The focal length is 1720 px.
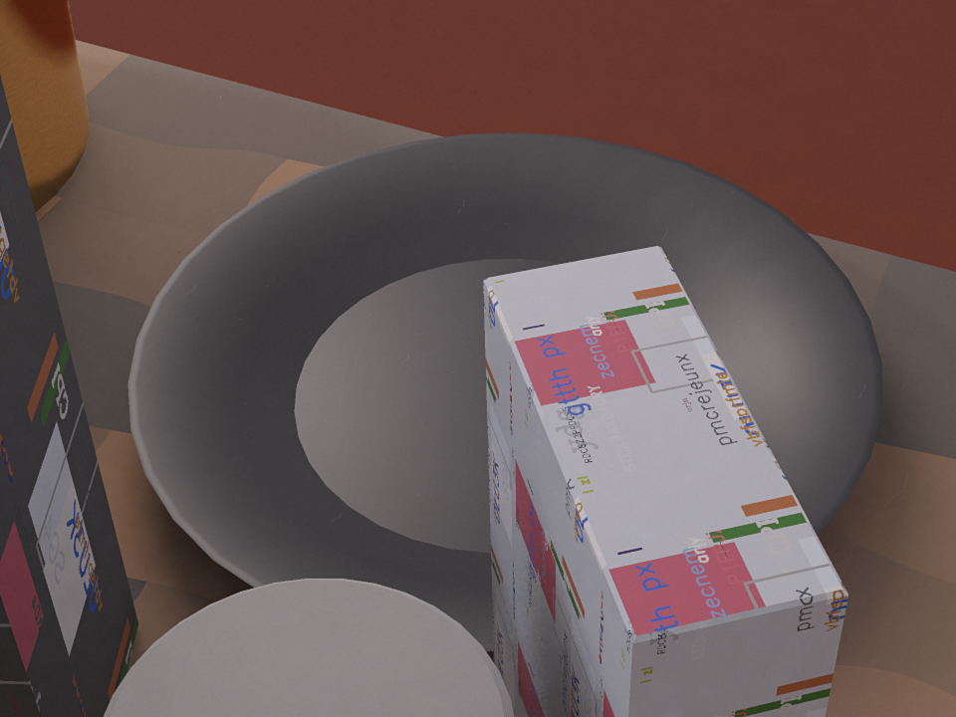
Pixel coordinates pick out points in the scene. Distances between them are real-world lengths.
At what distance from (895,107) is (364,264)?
5.302 feet

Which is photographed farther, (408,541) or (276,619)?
(408,541)

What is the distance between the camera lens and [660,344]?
1.095 ft

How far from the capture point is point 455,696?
31.6 cm

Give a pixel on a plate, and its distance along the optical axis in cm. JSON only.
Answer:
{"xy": [377, 358], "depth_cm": 58.8}

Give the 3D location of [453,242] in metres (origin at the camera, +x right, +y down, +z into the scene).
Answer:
(-0.009, -0.042, 0.628)

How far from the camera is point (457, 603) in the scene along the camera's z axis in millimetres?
495

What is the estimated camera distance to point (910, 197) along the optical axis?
1980mm

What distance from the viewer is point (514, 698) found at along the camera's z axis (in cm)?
41.6

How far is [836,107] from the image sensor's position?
2.115 metres

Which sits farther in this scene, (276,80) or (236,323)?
(276,80)

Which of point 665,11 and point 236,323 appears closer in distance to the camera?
point 236,323

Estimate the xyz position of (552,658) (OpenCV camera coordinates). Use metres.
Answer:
(0.015, 0.062, 0.356)

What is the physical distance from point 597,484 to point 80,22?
83.48 inches

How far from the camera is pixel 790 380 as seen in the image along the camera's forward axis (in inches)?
22.15

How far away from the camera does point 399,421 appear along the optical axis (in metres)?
0.565

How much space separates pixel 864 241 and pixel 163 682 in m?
1.689

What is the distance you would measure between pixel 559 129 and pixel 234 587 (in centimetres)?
162.0
